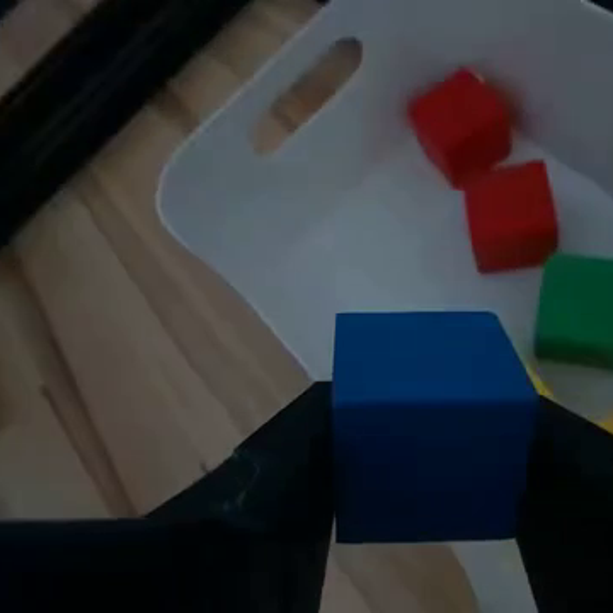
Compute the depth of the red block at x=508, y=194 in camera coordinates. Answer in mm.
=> Close to 195 millimetres.
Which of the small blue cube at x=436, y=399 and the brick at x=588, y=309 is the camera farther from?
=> I'd go with the brick.
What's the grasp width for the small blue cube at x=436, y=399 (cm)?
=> I'd say 3.0 centimetres.
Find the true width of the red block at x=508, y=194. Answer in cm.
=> Probably around 2.9 centimetres.
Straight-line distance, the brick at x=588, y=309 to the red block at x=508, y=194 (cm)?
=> About 5.0 centimetres apart.
